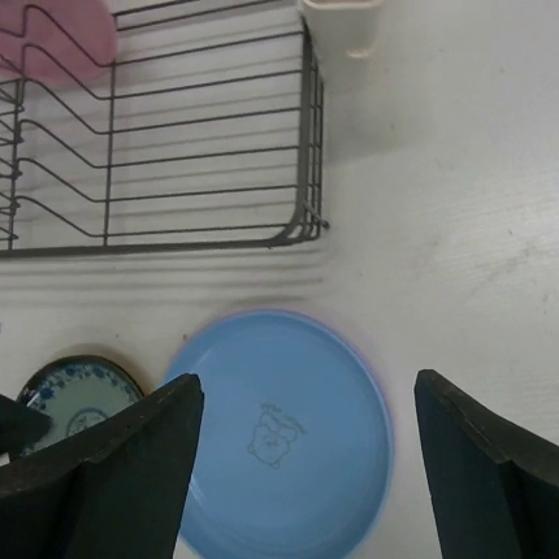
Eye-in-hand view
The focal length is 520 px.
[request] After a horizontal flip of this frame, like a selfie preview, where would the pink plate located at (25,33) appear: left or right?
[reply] right
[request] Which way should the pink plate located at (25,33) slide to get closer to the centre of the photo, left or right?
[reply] right
